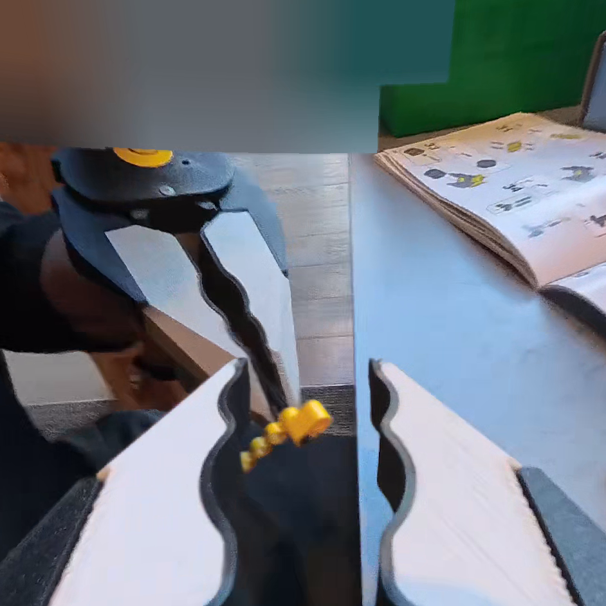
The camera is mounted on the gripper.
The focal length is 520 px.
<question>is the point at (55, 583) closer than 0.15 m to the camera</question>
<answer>yes</answer>
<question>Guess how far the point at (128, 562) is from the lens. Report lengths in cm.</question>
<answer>7.0 cm</answer>
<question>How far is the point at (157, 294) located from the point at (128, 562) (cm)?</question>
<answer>13.9 cm</answer>
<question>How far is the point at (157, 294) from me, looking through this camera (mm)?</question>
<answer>200 mm</answer>
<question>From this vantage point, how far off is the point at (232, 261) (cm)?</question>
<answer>22.2 cm</answer>
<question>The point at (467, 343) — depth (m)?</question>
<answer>0.249 m</answer>
